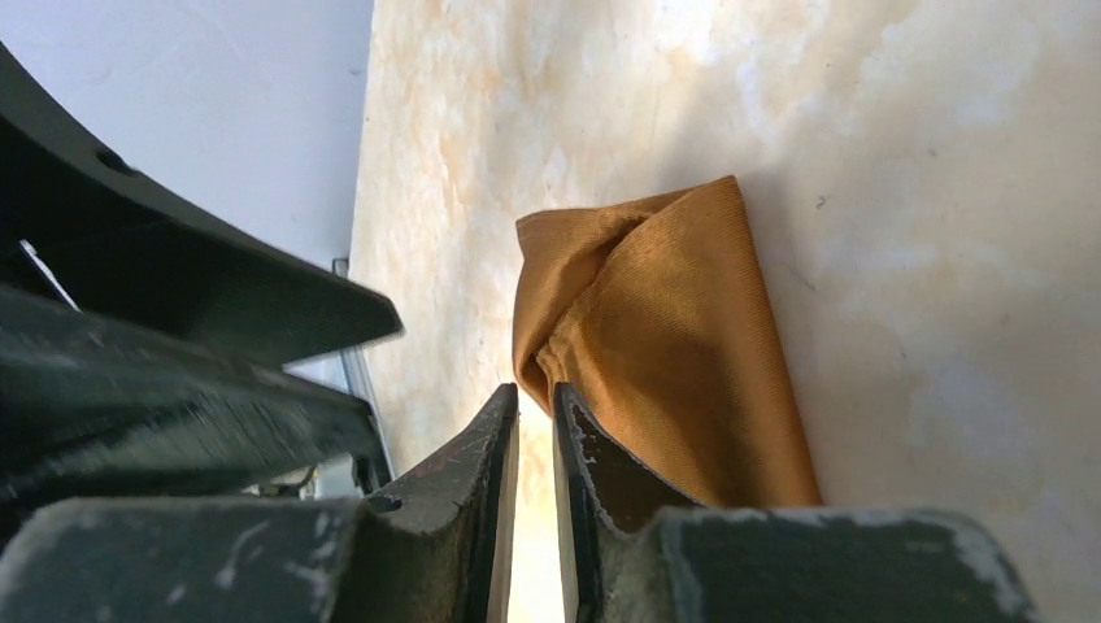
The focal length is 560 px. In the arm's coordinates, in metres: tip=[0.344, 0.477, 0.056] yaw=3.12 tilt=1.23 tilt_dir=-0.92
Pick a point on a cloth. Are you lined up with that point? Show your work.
Cloth: at (644, 325)
Where the gripper would land if lowered straight down: (536, 392)
Error right in the image: about 0.024 m
Error up in the image: about 0.019 m
Image right, in the arm's axes = (cos(yaw), sin(yaw)) = (cos(3.12), sin(3.12)) = (-1.000, 0.022)
Image up, in the arm's axes = (-sin(yaw), cos(yaw)) = (-0.022, -1.000)
Move = error right * image right + error up * image up = 0.024 * (-1.000, 0.022) + 0.019 * (-0.022, -1.000) = (-0.024, -0.018) m
New position = tip + move = (0.344, 0.477) + (-0.024, -0.018) = (0.320, 0.459) m
Length of the move = sqrt((-0.024)^2 + (-0.018)^2) = 0.030 m
Lined up (within 0.02 m)? 0.030 >= 0.02, so no
